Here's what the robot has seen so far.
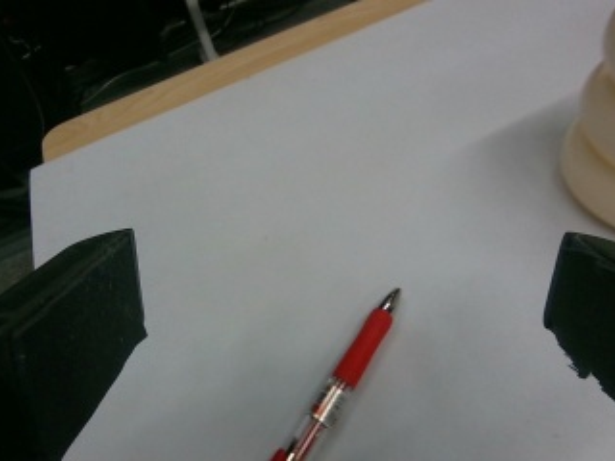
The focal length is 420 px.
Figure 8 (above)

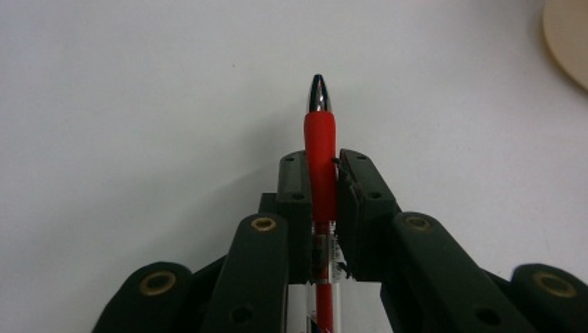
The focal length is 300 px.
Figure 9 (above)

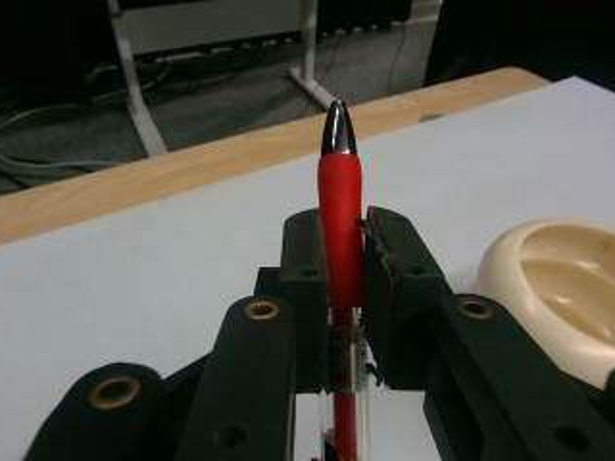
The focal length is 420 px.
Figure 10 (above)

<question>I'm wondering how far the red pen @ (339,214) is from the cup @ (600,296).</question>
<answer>0.215 m</answer>
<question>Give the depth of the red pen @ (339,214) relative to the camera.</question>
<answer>0.100 m</answer>
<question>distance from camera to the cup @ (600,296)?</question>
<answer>0.238 m</answer>
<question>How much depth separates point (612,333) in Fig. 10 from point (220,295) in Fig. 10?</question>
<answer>0.070 m</answer>
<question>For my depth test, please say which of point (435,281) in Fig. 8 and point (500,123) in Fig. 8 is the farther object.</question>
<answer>point (500,123) in Fig. 8</answer>
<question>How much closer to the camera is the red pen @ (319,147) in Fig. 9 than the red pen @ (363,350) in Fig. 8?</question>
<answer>0.088 m</answer>
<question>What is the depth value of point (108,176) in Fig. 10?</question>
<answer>0.426 m</answer>
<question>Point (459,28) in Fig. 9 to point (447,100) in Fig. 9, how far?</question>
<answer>0.052 m</answer>
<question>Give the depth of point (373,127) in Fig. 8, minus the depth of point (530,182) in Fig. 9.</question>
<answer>0.161 m</answer>
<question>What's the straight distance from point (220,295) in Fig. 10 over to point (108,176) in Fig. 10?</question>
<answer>0.216 m</answer>
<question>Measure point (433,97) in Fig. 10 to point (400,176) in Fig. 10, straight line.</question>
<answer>0.235 m</answer>
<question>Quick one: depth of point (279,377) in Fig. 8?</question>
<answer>0.197 m</answer>
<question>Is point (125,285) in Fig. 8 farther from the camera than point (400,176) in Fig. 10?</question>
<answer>no</answer>
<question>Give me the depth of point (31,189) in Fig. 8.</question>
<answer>0.328 m</answer>
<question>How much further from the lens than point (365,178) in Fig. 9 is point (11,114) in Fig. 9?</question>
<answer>0.065 m</answer>
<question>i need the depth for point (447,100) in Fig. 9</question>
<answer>0.156 m</answer>
